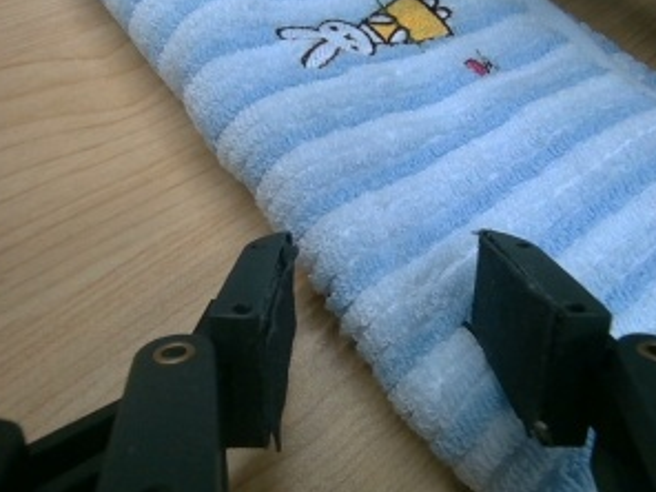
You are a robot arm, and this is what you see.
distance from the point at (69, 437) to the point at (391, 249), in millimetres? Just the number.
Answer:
72
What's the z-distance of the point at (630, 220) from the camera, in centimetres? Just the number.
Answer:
12.1
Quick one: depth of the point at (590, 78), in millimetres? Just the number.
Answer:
146
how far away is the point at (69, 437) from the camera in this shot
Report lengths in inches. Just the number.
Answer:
2.5
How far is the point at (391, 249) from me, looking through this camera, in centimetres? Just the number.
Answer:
11.1
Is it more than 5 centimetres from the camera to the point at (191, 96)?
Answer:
yes
